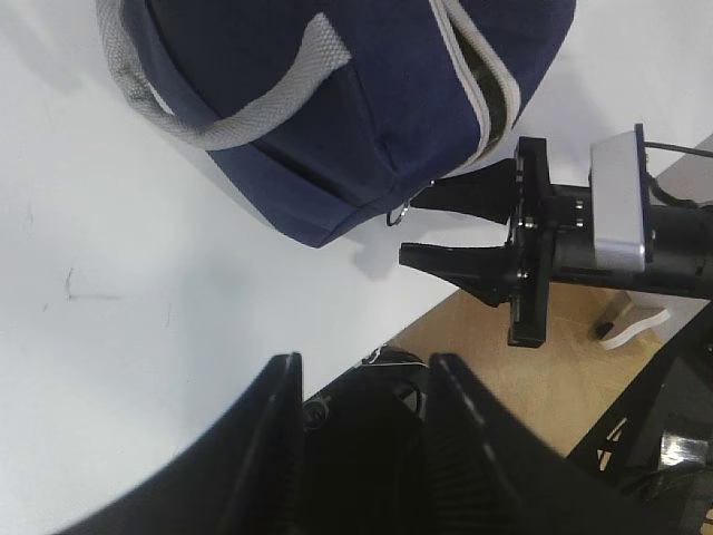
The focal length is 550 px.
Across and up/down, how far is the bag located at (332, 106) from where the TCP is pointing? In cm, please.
1.4 cm to the left; 4.8 cm up
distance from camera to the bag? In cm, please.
~24.0 cm
